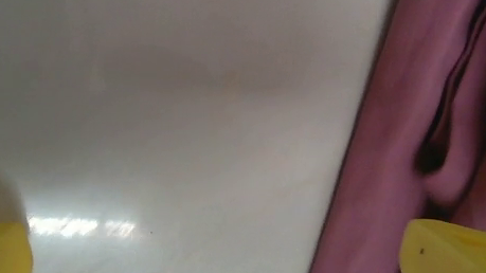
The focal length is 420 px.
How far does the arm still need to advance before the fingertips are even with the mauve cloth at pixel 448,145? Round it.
Still 6 centimeters.
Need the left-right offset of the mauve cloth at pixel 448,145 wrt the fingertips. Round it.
Just about 9 centimeters right.
